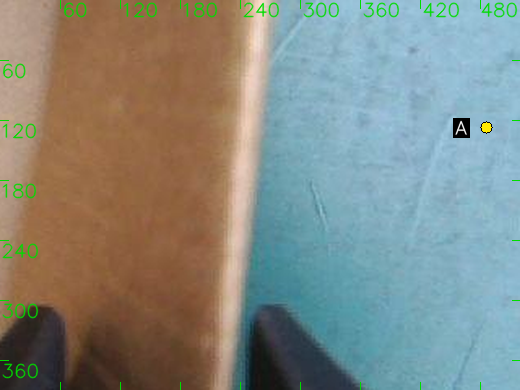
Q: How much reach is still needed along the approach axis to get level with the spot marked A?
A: 7.6 centimeters.
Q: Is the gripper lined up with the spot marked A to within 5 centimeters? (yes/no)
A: No.
